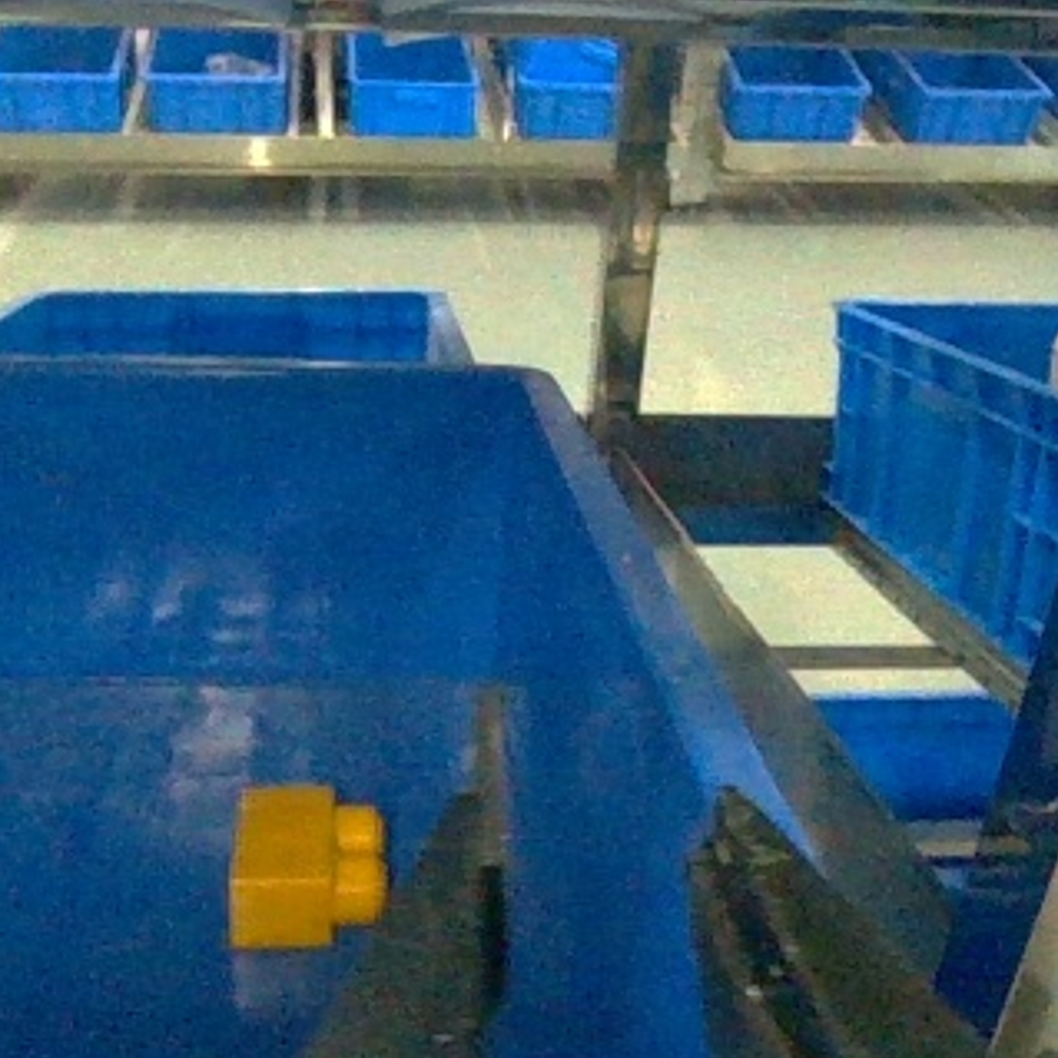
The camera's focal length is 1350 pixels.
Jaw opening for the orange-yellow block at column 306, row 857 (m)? 0.057
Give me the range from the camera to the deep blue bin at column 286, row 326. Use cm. 106.0
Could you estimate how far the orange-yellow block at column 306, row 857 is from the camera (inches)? 19.6
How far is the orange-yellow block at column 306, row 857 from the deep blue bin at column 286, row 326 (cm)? 63.9
